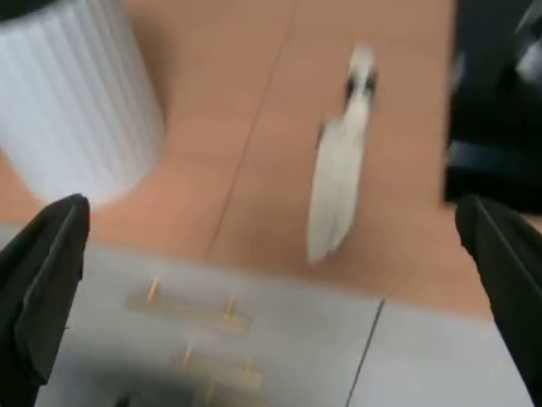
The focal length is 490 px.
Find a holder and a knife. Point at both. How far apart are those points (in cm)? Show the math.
Holder: at (47, 77), depth ≈ 35.5 cm
Knife: at (340, 159), depth ≈ 42.6 cm
Gap across the image ≈ 23.4 cm
Depth gap = 42.6 - 35.5 = 7.1 cm
Straight-line distance = √(gap across the image² + depth gap²) = √(23.4² + 7.1²) = 24.5 cm
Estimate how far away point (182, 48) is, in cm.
54.5
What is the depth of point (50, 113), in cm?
37.5
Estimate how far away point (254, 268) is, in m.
0.401
